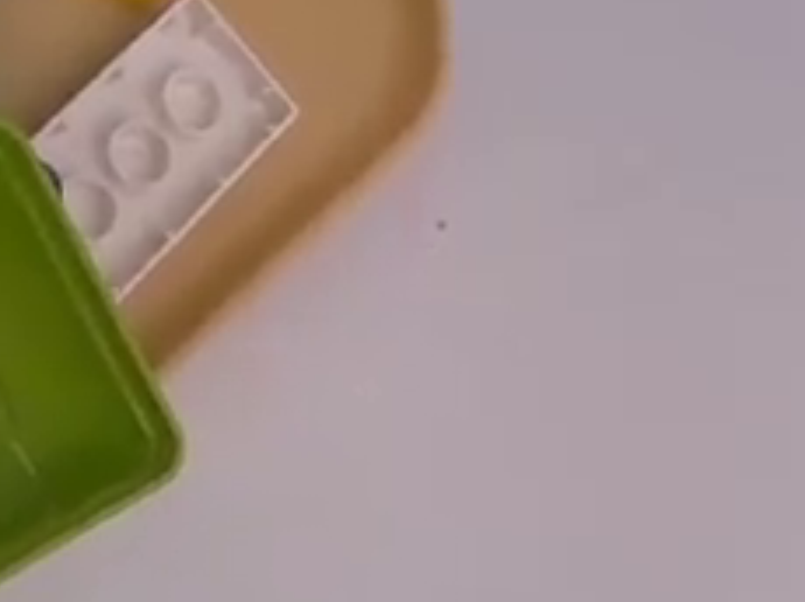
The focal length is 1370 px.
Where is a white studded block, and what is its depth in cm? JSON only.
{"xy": [183, 110], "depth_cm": 27.1}
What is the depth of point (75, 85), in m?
0.267
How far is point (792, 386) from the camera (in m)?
0.374
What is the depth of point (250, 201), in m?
0.286
